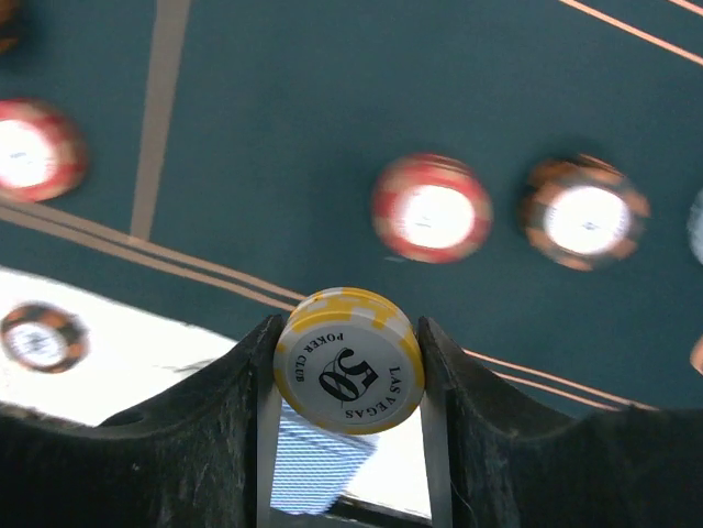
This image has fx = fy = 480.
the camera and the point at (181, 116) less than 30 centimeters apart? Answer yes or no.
Yes.
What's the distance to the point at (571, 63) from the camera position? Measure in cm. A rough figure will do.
17 centimeters.
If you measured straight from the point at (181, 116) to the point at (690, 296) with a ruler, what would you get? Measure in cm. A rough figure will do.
About 24 centimeters, straight-line.
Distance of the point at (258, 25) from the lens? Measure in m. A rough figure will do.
Around 0.17 meters.
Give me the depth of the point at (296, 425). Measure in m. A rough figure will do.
Its depth is about 0.24 meters.
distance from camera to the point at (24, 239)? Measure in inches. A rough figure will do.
The depth is 9 inches.
